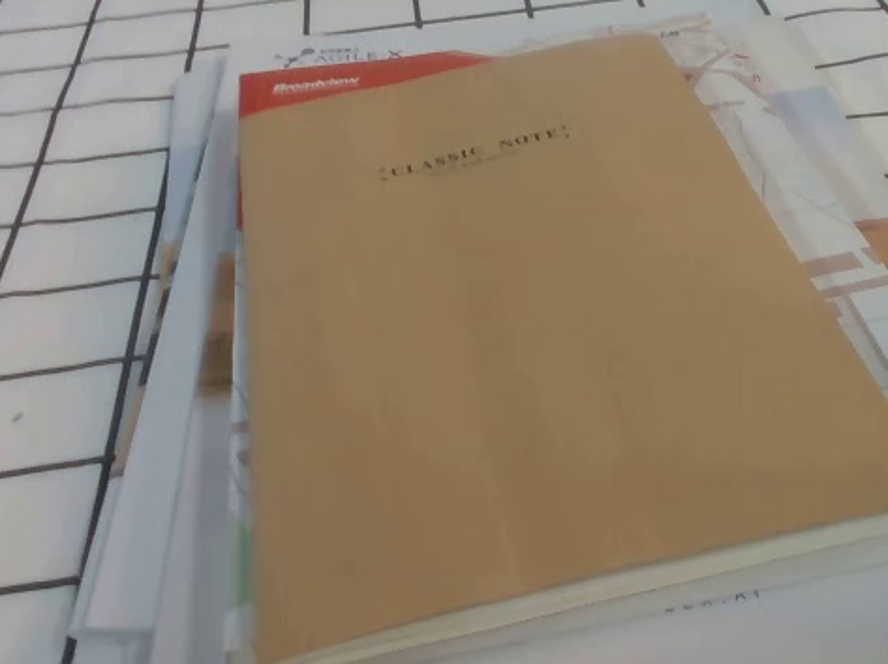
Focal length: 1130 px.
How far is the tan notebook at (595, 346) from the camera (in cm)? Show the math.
Actual span: about 14.3 cm
Edges: (251, 367), (841, 332)
Span in the image = sqrt((841 - 251)^2 + (367 - 332)^2) = 591 px
Distance = focal length * actual span / span in the image = 1130 * 14.3 / 591 = 27.3 cm
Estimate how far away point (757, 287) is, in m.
0.284
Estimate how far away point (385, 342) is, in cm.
28.0
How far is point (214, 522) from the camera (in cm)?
27.1
